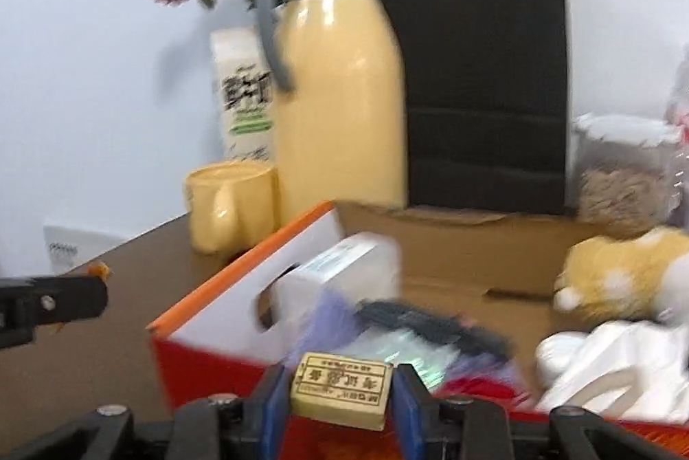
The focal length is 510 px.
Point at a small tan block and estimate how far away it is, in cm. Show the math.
Pixel: (345, 391)
Edge pixels: (336, 423), (345, 356)
Apparent size = sqrt((345 - 336)**2 + (423 - 356)**2) = 68 px
True size ~ 1.8 cm
Depth = focal length * true size / apparent size = 510 * 1.8 / 68 = 13.5 cm
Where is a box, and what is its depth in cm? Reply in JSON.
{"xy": [486, 267], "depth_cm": 38.9}
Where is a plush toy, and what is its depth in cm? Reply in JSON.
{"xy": [662, 276], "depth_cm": 26.4}
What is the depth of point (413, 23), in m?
0.544
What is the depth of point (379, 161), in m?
0.495
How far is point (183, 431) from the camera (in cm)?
8.3
